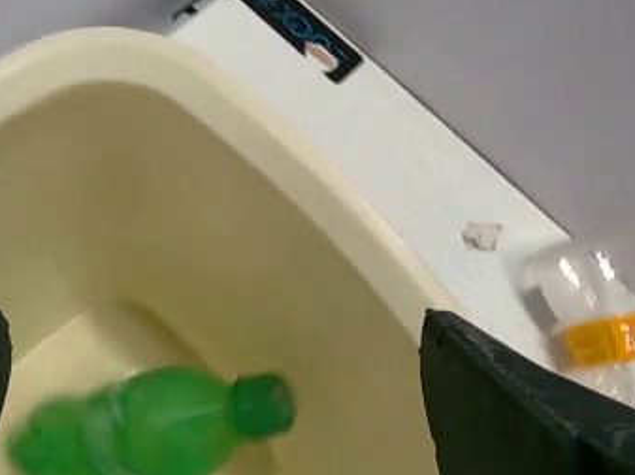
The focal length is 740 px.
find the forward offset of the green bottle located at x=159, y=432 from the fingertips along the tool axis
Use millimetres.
70 mm
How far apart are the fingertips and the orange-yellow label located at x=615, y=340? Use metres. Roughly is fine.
0.40 m
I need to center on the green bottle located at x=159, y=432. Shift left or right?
left
